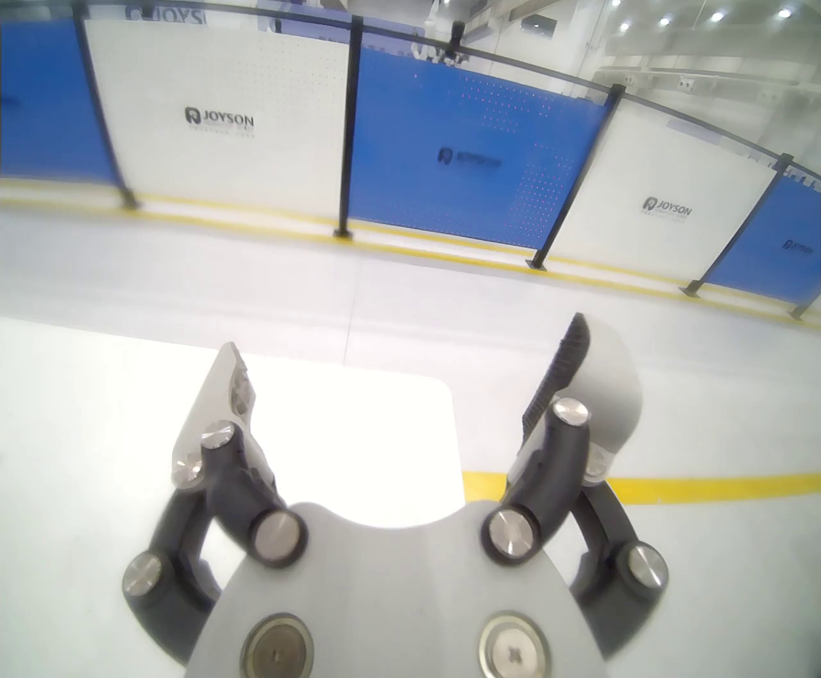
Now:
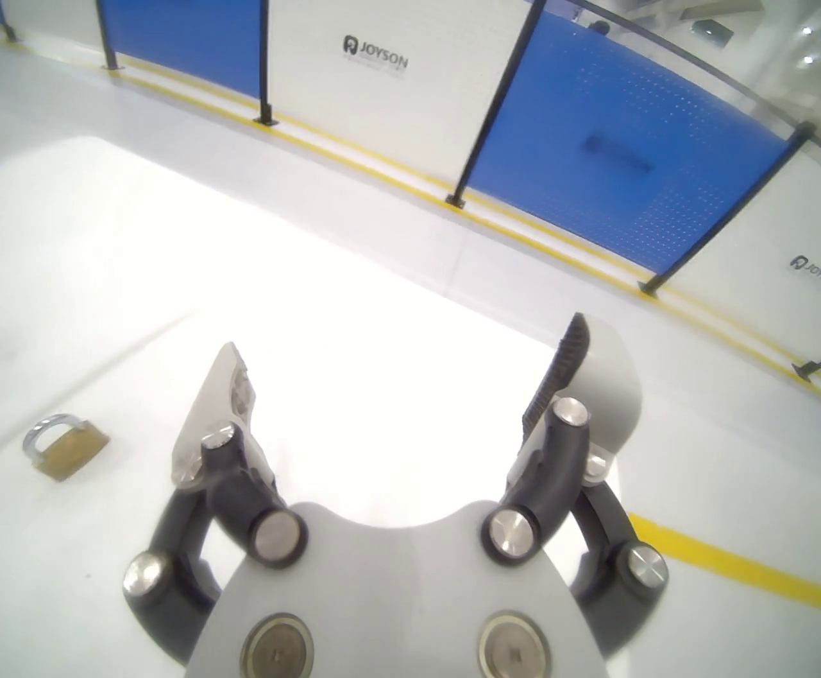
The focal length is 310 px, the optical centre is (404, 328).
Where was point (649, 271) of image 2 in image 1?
[532, 249]
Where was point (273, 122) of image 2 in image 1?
[138, 204]
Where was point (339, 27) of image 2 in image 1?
[176, 101]
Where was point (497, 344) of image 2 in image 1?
[336, 384]
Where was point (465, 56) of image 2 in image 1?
[306, 103]
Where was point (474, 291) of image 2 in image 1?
[379, 315]
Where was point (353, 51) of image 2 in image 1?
[197, 121]
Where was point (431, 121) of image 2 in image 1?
[296, 167]
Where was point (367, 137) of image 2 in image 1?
[238, 196]
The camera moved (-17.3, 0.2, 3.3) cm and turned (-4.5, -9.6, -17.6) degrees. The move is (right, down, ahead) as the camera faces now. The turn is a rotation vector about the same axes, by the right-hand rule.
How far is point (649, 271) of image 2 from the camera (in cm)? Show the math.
Same point in image 1: (532, 249)
Lens distortion: too large to triangulate
Estimated depth ≈ 209.4 cm
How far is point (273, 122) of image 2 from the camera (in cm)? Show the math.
Same point in image 1: (138, 204)
Lens distortion: too large to triangulate
Estimated depth ≈ 205.5 cm
